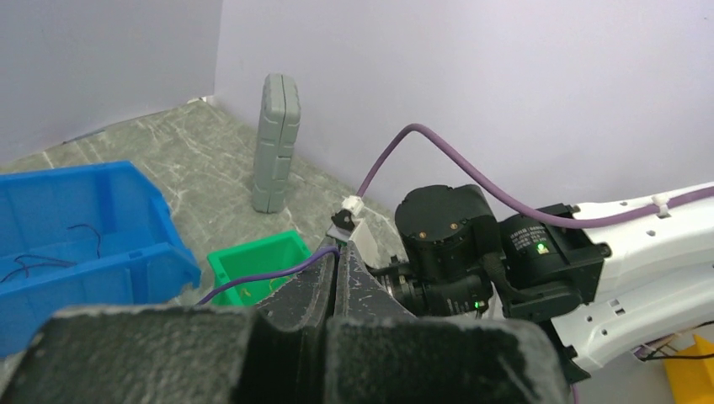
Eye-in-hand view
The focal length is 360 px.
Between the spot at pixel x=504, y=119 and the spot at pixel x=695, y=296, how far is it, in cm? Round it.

approx. 35 cm

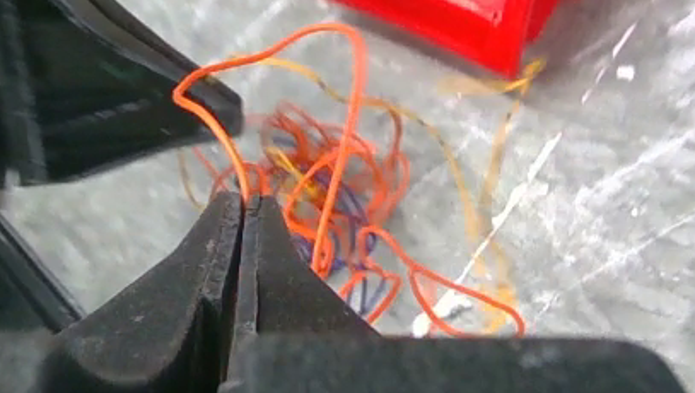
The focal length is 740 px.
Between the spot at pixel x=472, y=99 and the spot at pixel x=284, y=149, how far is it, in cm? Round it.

approx. 10 cm

